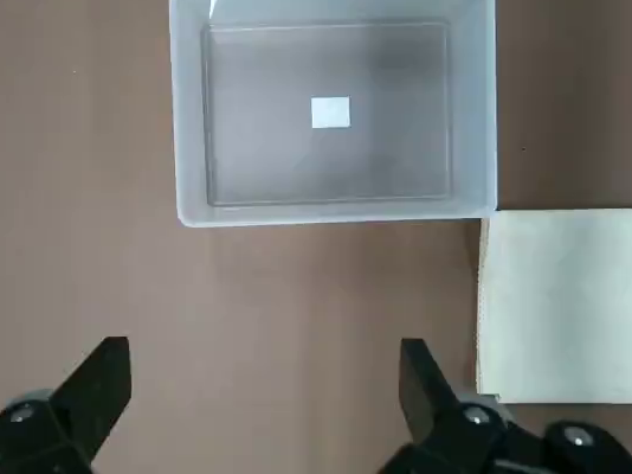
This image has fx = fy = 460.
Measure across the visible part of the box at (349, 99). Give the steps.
True size ≈ 32.4 cm
Endpoints: (172, 105), (495, 95)
Apparent size = sqrt((495 - 172)^2 + (105 - 95)^2) = 323 px
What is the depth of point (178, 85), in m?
0.456
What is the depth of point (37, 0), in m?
0.550
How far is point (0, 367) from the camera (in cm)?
57.3
